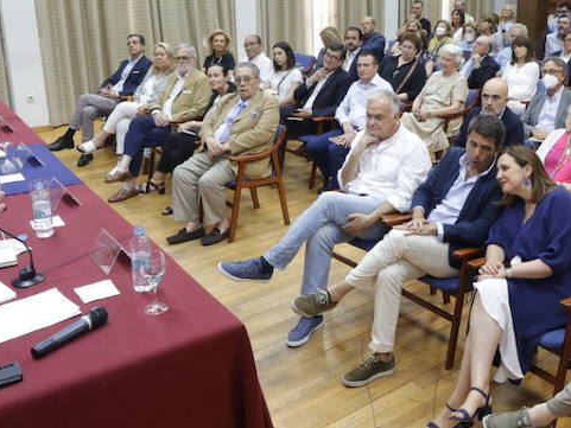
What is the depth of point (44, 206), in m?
2.670
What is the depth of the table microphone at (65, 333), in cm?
185.0
